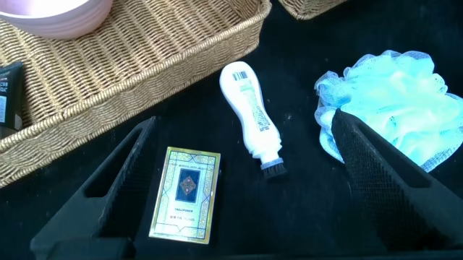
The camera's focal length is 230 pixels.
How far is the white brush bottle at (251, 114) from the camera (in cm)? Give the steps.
Physical size ≈ 13.5 cm
Edges: (231, 64), (273, 165)
Size in pixels = √((273 - 231)² + (165 - 64)²) = 109 px
Depth = focal length · physical size / size in pixels = 230 · 13.5 / 109 = 28.5 cm
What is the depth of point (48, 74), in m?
0.29
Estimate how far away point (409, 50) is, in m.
0.37
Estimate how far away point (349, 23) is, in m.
0.38
